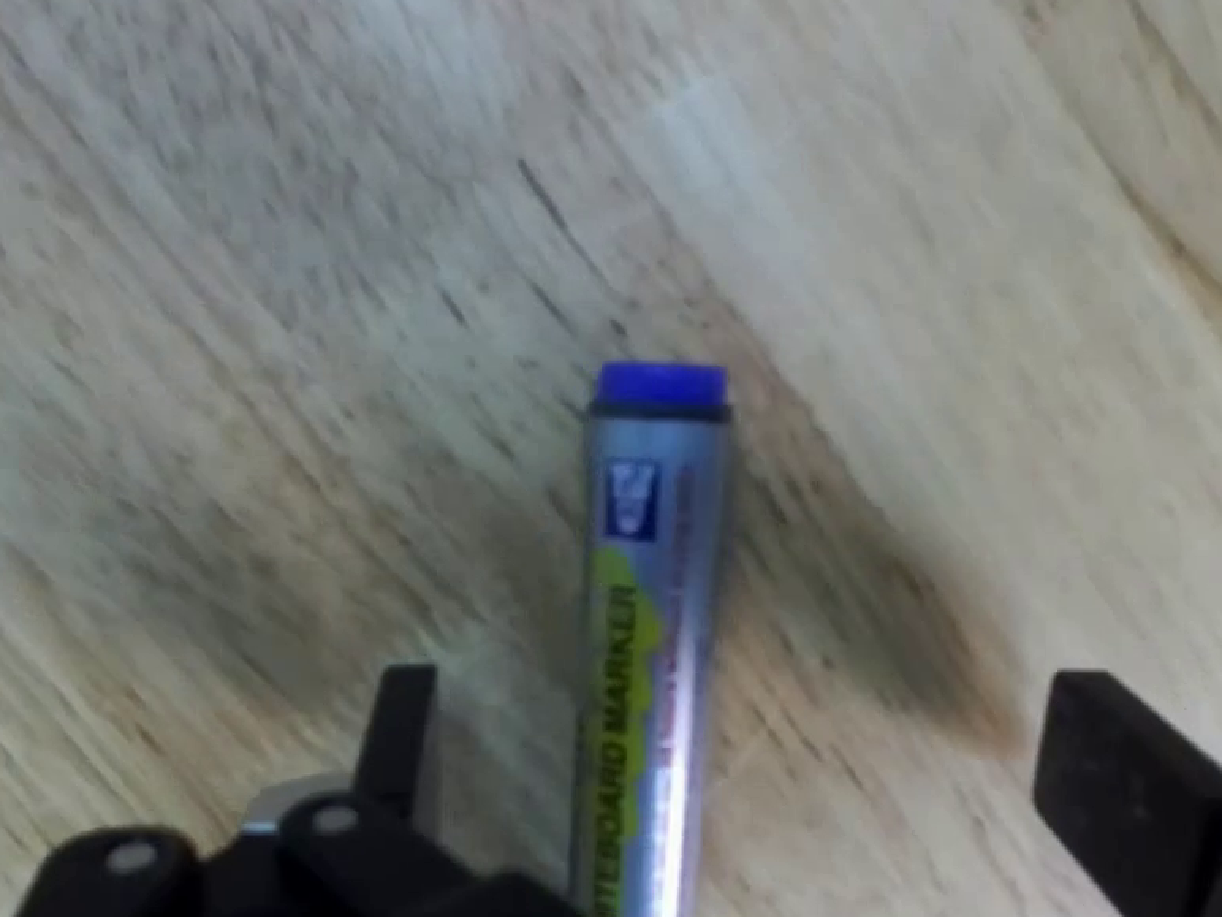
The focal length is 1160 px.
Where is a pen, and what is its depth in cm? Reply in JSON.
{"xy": [656, 632], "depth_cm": 15.4}
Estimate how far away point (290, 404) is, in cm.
16.3
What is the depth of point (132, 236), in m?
0.160
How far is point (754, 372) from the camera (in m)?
0.161
